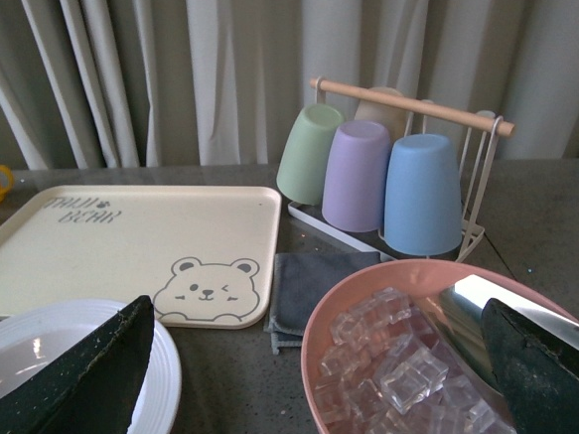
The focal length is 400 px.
Is it the point at (171, 365) or the point at (22, 63) that's farther from the camera?
The point at (22, 63).
Is it the point at (165, 313) or the white ridged plate at (27, 359) that's farther from the camera?
The point at (165, 313).
Is it the point at (33, 220) or the point at (517, 157) that's farther from the camera?
The point at (517, 157).
Is it the point at (527, 225) or the point at (99, 142) that's farther from the camera?
The point at (99, 142).
distance the point at (165, 313) and the white ridged plate at (27, 359)
A rough figure will do. Say it as you would aloud.
Twelve centimetres.
How far apart are the point at (527, 225) and the point at (33, 220) in real space, point to point? A rough figure will do. Say it as you would aloud.
Sixty-nine centimetres.
